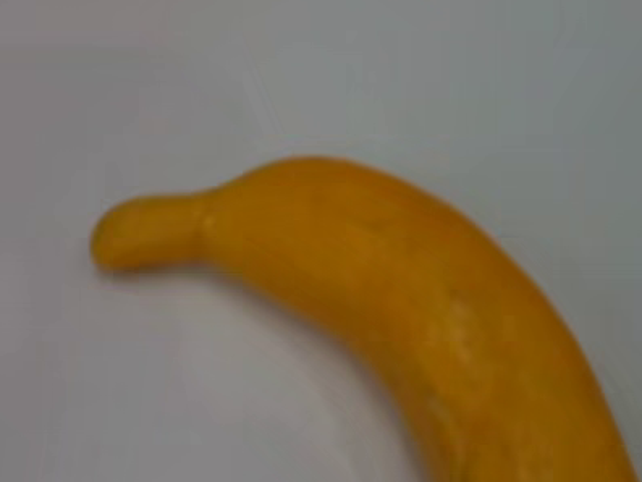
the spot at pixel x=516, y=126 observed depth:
29.5 cm
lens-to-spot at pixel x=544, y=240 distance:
28.5 cm
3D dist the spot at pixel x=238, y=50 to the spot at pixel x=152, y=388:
10.8 cm
